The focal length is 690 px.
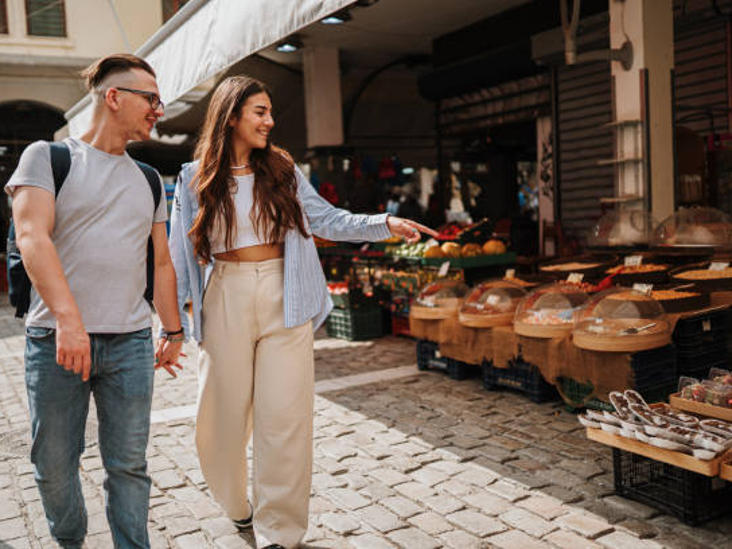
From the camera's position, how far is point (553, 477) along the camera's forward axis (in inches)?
165

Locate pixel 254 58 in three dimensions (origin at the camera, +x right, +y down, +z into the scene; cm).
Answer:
(-201, -391, 1238)

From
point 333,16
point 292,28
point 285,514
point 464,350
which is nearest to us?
point 285,514

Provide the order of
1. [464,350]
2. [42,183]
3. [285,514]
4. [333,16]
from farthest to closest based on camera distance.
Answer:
[333,16] > [464,350] > [285,514] > [42,183]

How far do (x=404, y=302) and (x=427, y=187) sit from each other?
34.0ft

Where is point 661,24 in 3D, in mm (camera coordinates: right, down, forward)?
(2854, -2413, 6648)

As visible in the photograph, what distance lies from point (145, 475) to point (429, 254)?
19.2 ft

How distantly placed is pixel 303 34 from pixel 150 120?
10396 mm

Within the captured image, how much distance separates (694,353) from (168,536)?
155 inches

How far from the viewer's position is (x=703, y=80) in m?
9.33

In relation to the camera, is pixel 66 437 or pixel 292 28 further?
pixel 292 28

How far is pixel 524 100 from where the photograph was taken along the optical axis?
38.3 feet

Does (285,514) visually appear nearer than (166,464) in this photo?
Yes

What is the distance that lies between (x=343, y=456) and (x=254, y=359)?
1701mm

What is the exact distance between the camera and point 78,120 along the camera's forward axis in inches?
363

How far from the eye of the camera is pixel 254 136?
323 cm

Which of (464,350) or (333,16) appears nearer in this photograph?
(464,350)

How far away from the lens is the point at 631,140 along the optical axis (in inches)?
267

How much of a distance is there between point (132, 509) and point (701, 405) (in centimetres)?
309

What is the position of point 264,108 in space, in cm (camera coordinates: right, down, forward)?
(-48, -79, 326)

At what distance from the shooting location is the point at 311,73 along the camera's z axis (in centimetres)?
1353

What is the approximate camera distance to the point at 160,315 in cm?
312

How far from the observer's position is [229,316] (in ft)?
10.7
